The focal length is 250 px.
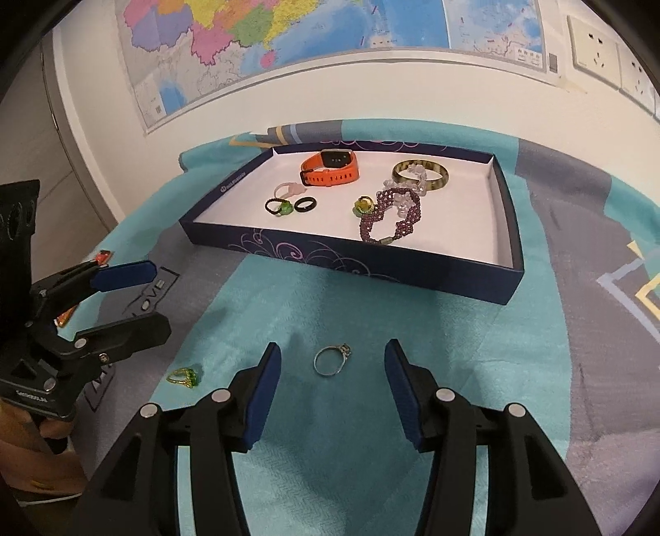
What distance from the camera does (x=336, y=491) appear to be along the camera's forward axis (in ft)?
0.287

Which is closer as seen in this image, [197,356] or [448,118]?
[197,356]

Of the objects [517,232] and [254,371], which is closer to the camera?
[254,371]

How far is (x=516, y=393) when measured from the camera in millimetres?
98

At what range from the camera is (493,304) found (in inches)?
5.34

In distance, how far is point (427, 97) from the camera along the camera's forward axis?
254 millimetres

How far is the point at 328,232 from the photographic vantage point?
8.17 inches

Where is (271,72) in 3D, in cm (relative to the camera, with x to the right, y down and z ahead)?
(-9.9, -35.0, 29.8)

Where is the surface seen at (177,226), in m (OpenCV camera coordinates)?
(-0.204, -0.078, 0.283)

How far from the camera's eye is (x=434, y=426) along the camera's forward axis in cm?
6.5

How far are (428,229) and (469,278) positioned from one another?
0.072m

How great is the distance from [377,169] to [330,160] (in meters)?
0.060

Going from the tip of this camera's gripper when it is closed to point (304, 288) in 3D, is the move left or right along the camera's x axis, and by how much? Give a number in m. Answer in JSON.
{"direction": "left", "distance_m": 0.020}

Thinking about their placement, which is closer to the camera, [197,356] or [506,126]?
[197,356]

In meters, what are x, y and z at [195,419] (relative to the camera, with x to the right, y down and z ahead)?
(-0.042, 0.041, 0.062)

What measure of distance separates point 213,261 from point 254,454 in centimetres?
17.2

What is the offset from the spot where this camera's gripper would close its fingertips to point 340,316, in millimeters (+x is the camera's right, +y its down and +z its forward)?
(4, -17, 24)

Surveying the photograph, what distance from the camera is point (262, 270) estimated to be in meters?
0.195

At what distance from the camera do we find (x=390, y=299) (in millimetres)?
154

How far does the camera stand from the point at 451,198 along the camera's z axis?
21.3 cm

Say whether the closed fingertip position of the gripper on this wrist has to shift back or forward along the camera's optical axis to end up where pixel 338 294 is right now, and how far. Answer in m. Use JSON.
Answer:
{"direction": "forward", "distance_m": 0.035}

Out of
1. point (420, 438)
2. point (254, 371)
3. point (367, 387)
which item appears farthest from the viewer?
point (367, 387)

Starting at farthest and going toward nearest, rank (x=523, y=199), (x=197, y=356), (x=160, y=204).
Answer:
1. (x=160, y=204)
2. (x=523, y=199)
3. (x=197, y=356)

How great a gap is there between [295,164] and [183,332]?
0.860 ft

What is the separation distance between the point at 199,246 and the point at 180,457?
20.3cm

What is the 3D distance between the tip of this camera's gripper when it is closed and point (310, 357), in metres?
0.017

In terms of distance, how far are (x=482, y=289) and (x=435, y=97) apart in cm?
28.4
